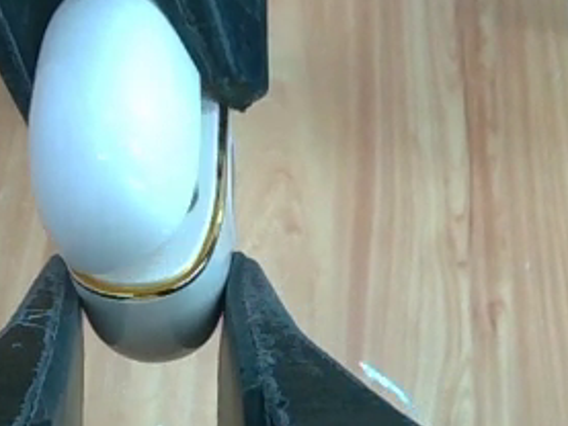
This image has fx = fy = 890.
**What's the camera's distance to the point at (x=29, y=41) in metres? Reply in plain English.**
By my estimate, the point at (x=29, y=41) is 0.130 metres from the camera.

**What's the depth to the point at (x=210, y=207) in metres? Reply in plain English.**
The estimated depth of the point at (x=210, y=207) from the camera is 0.120 metres.

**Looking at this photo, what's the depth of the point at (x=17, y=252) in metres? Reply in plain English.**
By my estimate, the point at (x=17, y=252) is 0.385 metres from the camera.

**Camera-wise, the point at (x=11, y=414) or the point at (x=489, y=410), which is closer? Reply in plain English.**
Of the point at (x=11, y=414) and the point at (x=489, y=410), the shallower in depth is the point at (x=11, y=414).

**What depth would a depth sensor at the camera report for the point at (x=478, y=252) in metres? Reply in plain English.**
The point at (x=478, y=252) sits 0.455 metres from the camera.

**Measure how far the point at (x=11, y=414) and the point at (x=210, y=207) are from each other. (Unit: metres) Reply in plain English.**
A string stretched from the point at (x=11, y=414) to the point at (x=210, y=207) would measure 0.045 metres.

